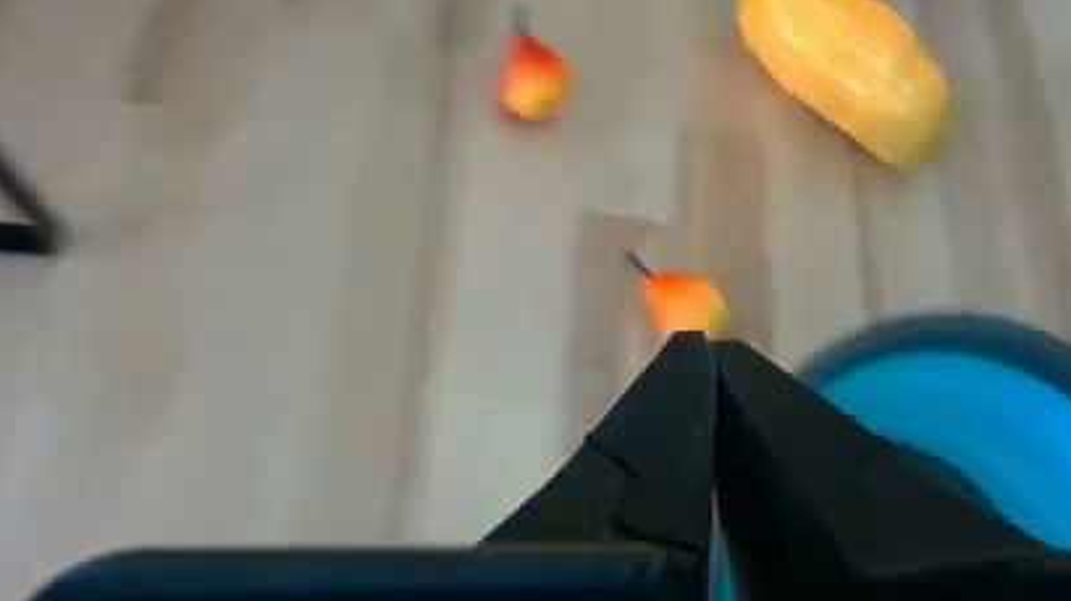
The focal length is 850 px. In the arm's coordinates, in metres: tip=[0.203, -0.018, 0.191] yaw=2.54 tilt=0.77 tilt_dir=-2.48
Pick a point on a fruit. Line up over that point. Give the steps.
Fruit: at (830, 43)
Spot straight below the gripper: (507, 486)
Offset right in the picture: about 0.117 m
Offset up in the picture: about 0.170 m
Picture right, in the arm's axes = (cos(yaw), sin(yaw)) = (cos(2.54), sin(2.54)) = (-0.824, 0.566)
Picture up, in the arm's axes = (-sin(yaw), cos(yaw)) = (-0.566, -0.824)
Move = offset right * picture right + offset up * picture up = 0.117 * (-0.824, 0.566) + 0.170 * (-0.566, -0.824) = (-0.193, -0.074) m
Goal = tip + move = (0.203, -0.018) + (-0.193, -0.074) = (0.010, -0.092) m
Length of the move = sqrt((-0.193)^2 + (-0.074)^2) = 0.207 m
Lined up to begin with (within 0.02 m)? 0.207 >= 0.02, so no
